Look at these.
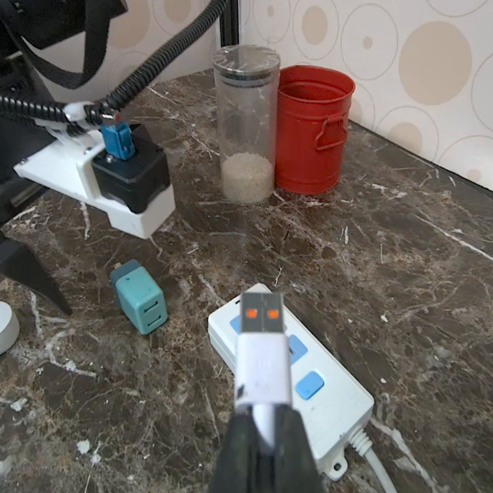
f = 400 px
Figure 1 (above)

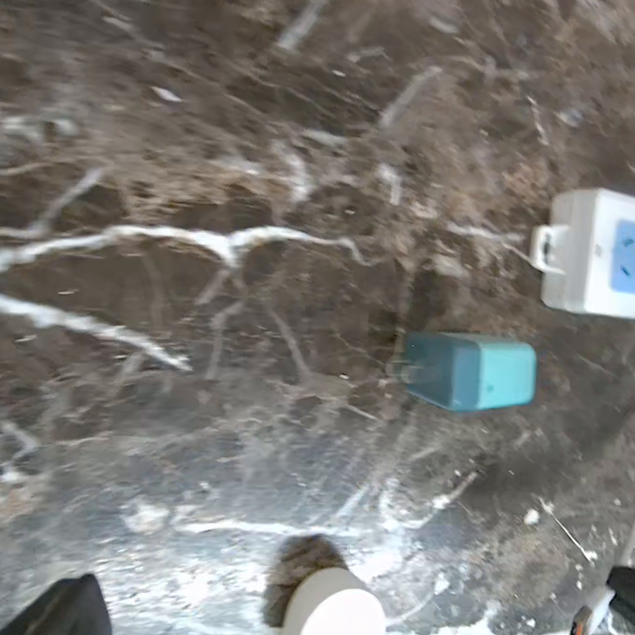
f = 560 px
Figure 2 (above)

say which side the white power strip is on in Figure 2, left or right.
right
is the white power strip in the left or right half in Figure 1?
right
